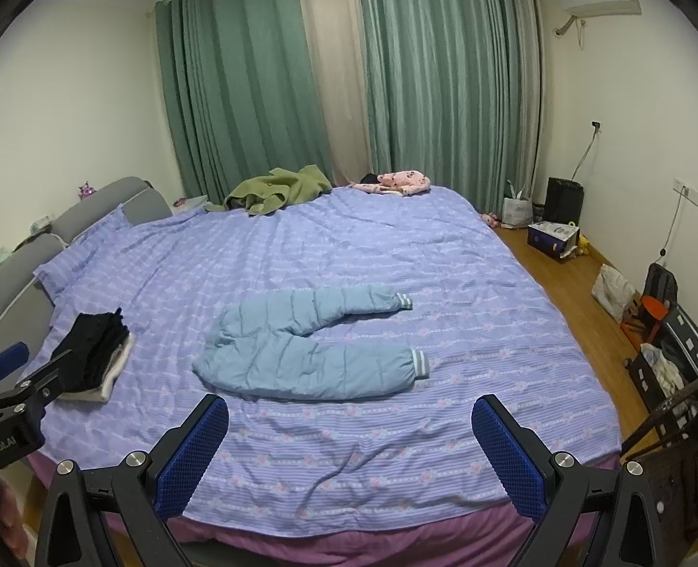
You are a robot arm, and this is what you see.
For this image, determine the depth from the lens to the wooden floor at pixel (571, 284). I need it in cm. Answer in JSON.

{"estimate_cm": 161}

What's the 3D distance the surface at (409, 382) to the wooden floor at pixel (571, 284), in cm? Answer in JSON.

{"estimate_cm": 177}

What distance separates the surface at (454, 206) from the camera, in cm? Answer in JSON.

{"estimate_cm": 137}

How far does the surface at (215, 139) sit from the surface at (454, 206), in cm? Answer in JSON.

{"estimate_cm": 201}

